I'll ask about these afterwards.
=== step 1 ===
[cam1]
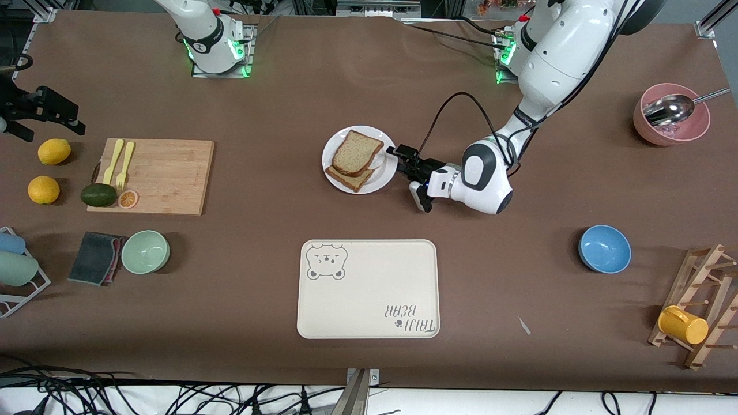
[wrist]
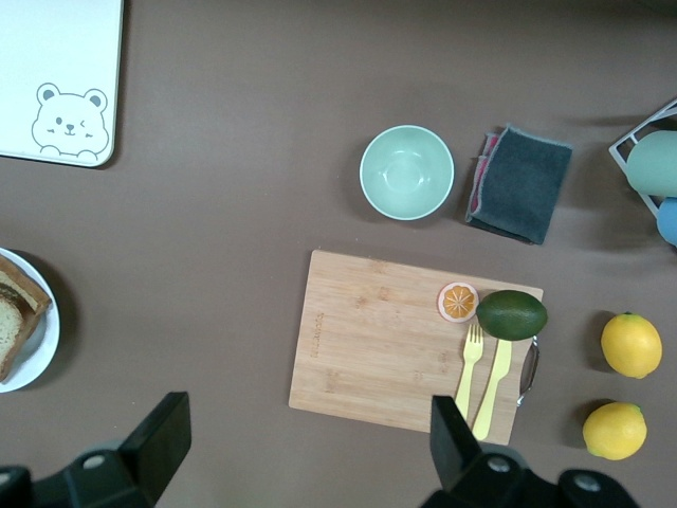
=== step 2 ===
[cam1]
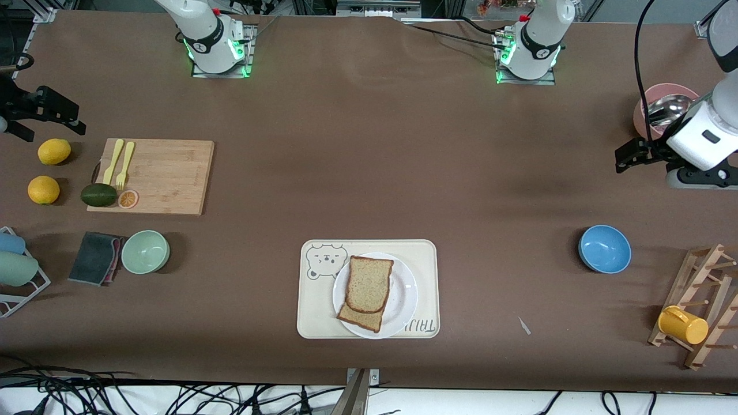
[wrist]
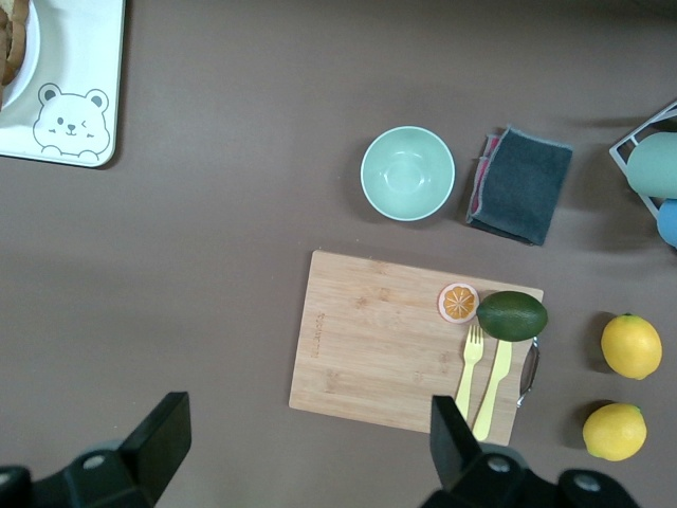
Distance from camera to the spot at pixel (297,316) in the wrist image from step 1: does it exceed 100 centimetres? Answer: no
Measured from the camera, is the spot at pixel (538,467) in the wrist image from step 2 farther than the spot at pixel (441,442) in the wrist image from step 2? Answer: yes
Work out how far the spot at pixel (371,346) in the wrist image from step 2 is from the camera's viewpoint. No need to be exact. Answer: 59 centimetres
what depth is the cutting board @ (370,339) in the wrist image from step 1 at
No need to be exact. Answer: 59 centimetres
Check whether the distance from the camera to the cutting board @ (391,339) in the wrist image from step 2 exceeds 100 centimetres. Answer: no
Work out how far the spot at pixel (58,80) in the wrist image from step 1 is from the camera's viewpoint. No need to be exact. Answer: 58 centimetres
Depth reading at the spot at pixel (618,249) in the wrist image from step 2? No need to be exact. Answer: 57 centimetres
